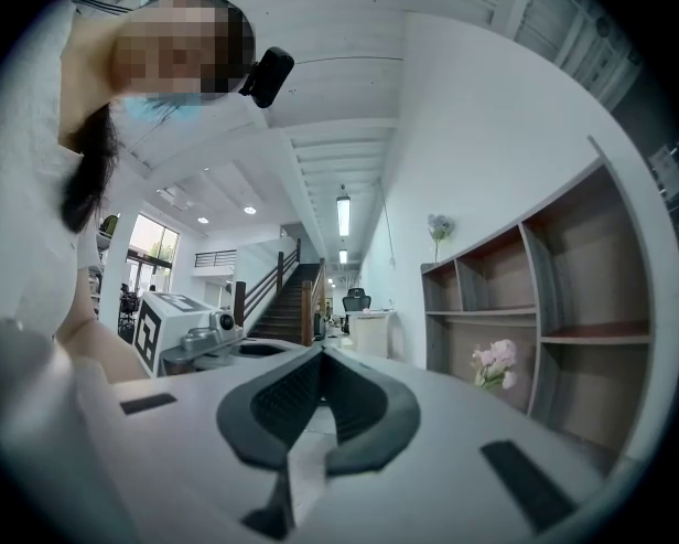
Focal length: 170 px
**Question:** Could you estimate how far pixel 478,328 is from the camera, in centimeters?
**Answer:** around 57cm

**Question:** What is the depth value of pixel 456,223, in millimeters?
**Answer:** around 740mm

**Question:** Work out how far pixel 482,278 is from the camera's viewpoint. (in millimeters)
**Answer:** around 550mm

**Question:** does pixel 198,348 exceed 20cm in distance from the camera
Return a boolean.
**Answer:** false

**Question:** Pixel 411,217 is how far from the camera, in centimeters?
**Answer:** around 133cm

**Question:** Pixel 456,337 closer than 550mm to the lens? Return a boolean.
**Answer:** false

